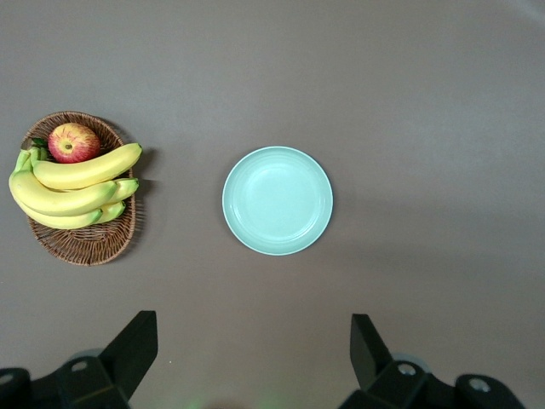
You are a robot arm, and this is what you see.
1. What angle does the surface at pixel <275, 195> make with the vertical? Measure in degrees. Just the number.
89
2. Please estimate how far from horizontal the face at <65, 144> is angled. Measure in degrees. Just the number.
11
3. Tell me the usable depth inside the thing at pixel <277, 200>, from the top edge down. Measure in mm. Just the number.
16
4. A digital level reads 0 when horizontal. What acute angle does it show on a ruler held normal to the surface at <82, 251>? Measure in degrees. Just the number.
49
